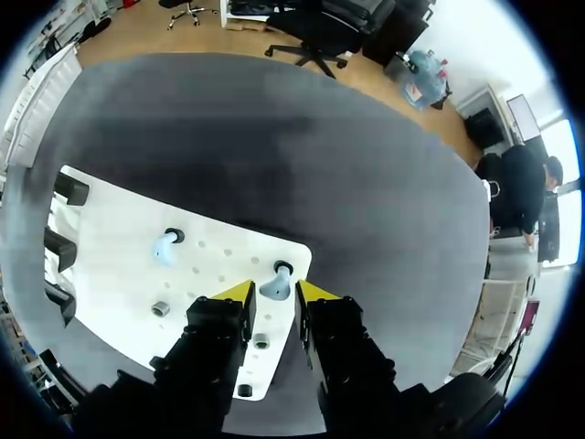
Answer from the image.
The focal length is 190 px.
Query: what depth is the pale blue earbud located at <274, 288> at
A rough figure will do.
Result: 10 centimetres.
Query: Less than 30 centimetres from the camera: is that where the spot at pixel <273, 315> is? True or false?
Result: True.
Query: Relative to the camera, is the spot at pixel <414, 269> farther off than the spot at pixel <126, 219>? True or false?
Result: True.
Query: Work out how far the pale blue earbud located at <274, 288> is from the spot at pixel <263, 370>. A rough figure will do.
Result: 9 centimetres.
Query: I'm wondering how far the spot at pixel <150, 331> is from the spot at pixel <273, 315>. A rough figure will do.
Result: 11 centimetres.
